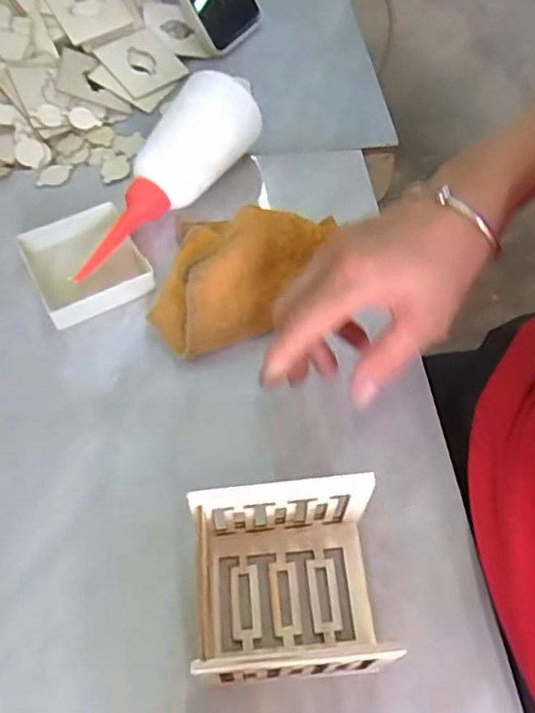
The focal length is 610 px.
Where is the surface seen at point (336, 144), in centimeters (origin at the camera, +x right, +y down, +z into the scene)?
(5.6, -17.1, 48.4)

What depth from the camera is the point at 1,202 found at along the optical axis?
46.2cm

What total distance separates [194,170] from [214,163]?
1.7 centimetres

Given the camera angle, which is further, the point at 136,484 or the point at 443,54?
the point at 443,54

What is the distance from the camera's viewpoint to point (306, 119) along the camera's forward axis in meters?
0.496

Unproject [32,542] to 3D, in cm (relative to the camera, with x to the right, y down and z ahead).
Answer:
(-12.1, 9.5, 32.4)

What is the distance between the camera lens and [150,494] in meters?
0.339

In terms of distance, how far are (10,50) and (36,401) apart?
34.5cm

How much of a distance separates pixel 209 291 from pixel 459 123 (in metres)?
1.579

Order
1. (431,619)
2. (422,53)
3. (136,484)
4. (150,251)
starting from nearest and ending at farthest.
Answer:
1. (431,619)
2. (136,484)
3. (150,251)
4. (422,53)

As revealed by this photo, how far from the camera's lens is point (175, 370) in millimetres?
376

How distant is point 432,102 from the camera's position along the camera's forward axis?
5.338 feet

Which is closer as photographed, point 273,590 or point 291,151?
point 273,590

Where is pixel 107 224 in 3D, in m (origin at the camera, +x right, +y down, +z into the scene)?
(-0.115, -0.095, 0.436)

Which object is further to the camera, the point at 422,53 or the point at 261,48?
the point at 422,53

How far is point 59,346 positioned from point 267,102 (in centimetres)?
27.6

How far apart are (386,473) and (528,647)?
10.1 centimetres

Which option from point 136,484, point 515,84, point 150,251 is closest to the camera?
point 136,484

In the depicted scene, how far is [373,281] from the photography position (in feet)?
0.931

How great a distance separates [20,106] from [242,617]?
423mm

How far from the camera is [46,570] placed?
317 mm

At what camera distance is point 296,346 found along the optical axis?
1.013 ft

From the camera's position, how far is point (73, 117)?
0.502 metres
